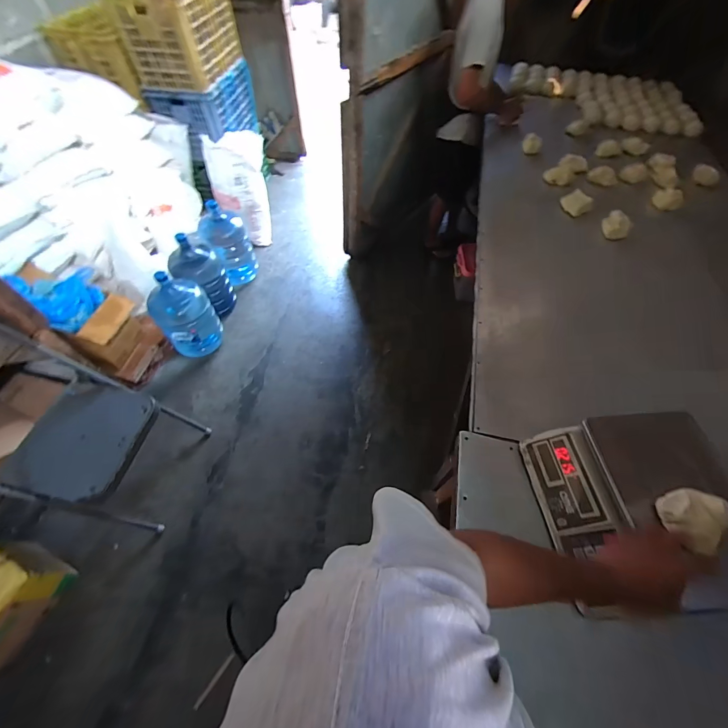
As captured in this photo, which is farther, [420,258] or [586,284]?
[420,258]

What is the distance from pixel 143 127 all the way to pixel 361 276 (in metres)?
1.590

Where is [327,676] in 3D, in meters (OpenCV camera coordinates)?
(-0.014, 0.119, 0.125)

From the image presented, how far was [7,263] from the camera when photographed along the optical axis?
1.395 metres

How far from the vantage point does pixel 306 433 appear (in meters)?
1.596

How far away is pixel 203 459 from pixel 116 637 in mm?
726

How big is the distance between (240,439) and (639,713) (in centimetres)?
149.5

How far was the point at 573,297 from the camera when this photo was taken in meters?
1.061

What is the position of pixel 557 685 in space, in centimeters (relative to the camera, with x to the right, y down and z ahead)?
(33.5, 55.6, 57.0)

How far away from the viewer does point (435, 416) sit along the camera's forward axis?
2.370 metres

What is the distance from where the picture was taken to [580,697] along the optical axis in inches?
21.97

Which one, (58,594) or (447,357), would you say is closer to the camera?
(58,594)

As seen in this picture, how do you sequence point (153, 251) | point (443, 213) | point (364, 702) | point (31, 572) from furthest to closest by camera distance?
point (443, 213)
point (153, 251)
point (31, 572)
point (364, 702)

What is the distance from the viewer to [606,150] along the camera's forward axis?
154.0 cm

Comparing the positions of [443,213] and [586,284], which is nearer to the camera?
[586,284]

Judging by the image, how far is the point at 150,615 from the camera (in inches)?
52.72

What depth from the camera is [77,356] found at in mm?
1488

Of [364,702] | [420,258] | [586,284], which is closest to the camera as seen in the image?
[364,702]

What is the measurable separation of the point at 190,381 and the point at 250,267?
0.827 m

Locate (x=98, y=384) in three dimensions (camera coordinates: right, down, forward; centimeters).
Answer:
(-109.6, 8.6, 136.1)

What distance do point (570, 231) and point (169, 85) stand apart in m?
2.406

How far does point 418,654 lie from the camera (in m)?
0.132

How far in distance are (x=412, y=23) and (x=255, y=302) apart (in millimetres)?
1743
